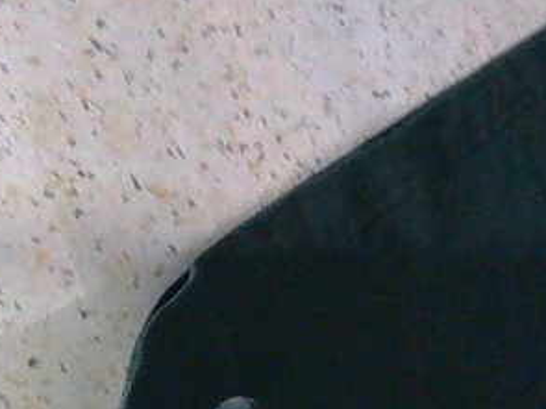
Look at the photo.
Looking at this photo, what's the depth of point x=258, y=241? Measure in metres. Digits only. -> 0.213
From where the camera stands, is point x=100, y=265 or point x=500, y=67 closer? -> point x=100, y=265
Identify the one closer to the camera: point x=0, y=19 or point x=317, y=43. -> point x=0, y=19
